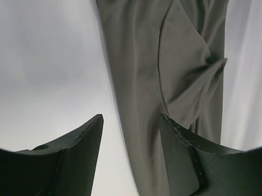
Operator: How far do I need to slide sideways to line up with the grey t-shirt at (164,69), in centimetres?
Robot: Just about 4.9cm right.
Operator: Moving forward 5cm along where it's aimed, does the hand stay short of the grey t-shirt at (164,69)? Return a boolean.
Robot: True
